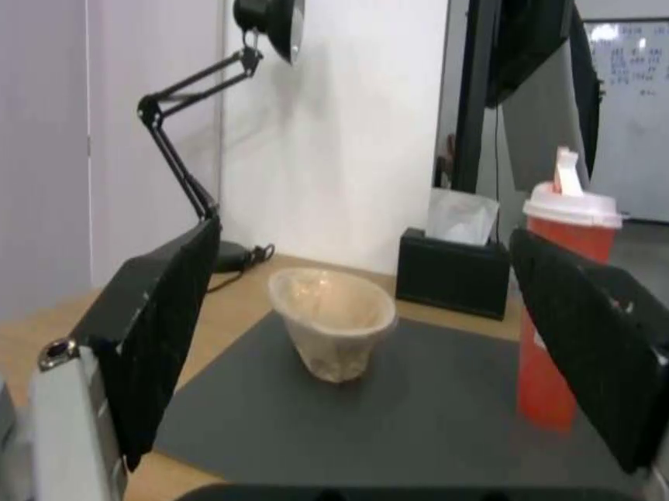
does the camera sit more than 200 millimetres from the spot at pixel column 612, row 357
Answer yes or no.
No
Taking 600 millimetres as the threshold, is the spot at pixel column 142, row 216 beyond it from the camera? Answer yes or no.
Yes
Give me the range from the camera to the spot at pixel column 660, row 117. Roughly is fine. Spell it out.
Two thousand two hundred seventy-three millimetres
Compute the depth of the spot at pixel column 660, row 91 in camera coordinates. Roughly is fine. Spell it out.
Two thousand two hundred sixty millimetres
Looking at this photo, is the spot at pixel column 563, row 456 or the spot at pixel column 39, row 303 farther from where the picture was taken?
The spot at pixel column 39, row 303
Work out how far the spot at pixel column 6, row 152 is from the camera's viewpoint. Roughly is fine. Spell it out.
Eight hundred eleven millimetres
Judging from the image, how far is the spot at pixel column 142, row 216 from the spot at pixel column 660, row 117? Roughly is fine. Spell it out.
Two thousand eight hundred sixty-seven millimetres
